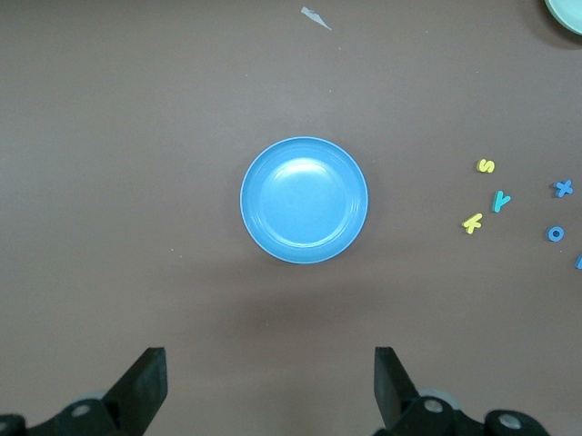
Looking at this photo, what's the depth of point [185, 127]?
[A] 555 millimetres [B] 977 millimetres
A

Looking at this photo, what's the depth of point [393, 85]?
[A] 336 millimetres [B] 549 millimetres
B

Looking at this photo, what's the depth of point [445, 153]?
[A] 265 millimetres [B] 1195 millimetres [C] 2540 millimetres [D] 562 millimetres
D

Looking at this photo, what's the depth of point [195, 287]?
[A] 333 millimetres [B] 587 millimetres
B

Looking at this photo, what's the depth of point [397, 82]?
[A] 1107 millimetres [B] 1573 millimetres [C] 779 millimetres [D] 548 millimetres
D

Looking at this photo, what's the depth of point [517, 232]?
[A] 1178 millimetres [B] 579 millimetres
B

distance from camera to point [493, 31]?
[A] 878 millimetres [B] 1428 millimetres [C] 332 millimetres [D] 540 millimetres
D

